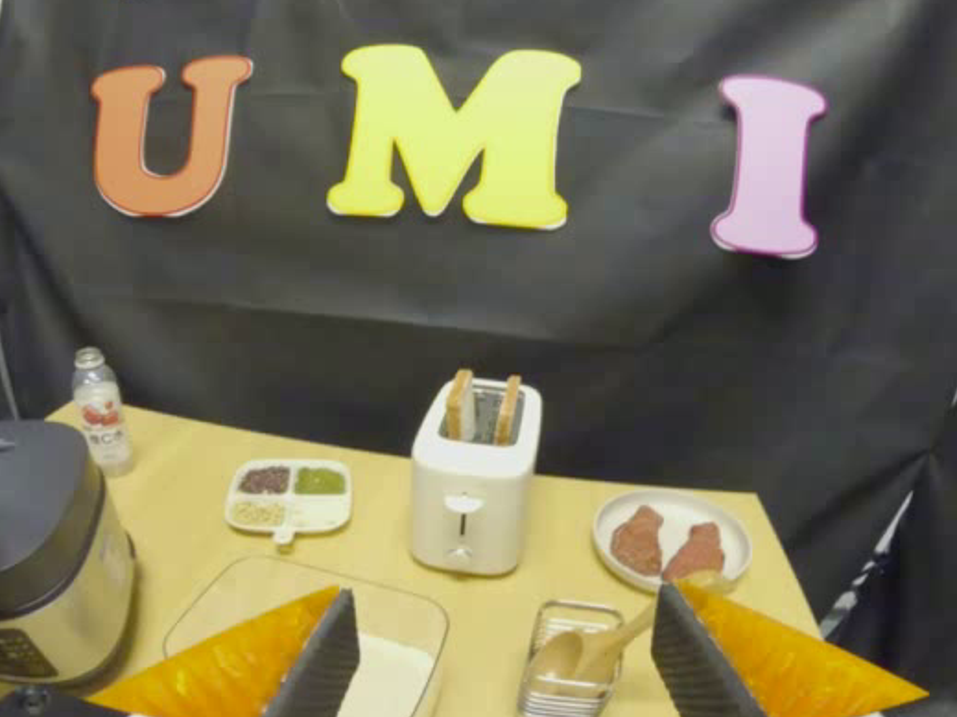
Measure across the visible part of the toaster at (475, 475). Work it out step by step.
True size: about 11.6 cm
Opposite edges: (411, 466), (528, 484)
Size in pixels = sqrt((528 - 411)^2 + (484 - 466)^2) = 118 px
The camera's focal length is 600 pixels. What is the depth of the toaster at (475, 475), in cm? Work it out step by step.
Depth = focal length * true size / size in pixels = 600 * 11.6 / 118 = 59.0 cm
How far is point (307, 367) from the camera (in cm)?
93.0
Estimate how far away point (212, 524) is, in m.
0.648
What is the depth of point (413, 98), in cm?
79.8
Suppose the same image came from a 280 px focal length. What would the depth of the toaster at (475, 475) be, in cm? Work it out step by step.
Depth = focal length * true size / size in pixels = 280 * 11.6 / 118 = 27.5 cm
